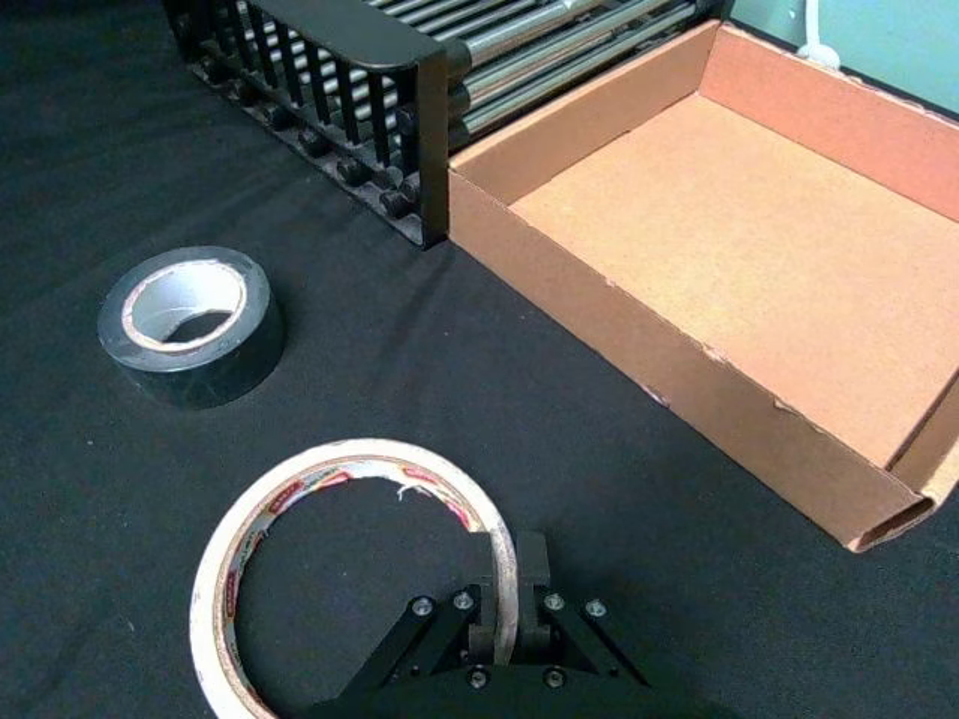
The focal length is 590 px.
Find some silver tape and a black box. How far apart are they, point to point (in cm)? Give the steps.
Silver tape: at (197, 367), depth ≈ 19.5 cm
Black box: at (361, 45), depth ≈ 19.5 cm
Gap in the image plane ≈ 12.0 cm
Depth gap = 19.5 - 19.5 = 0.0 cm
Straight-line distance = sqrt(gap in the image plane^2 + depth gap^2) = sqrt(12.0^2 + 0.0^2) = 12.0 cm
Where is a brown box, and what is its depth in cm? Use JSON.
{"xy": [749, 255], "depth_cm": 26.6}
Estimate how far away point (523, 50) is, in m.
0.245
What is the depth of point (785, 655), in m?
0.168
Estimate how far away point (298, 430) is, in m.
0.208
